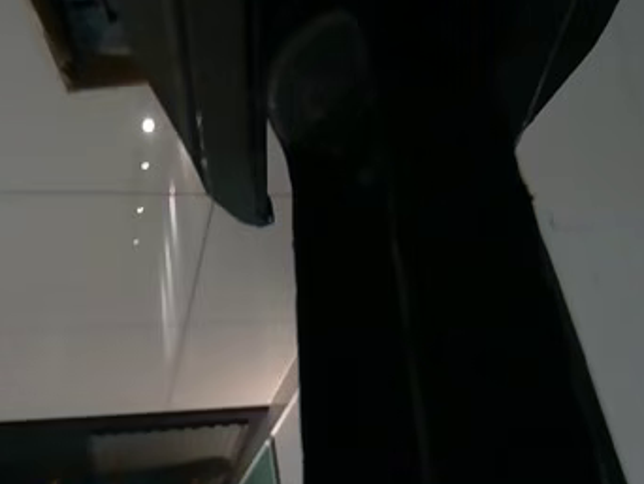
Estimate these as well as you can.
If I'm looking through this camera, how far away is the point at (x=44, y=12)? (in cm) 84.2 cm.
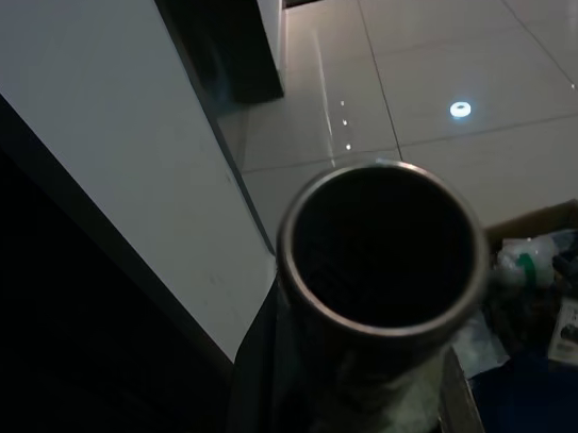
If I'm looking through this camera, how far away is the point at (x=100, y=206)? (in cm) 41.2 cm.
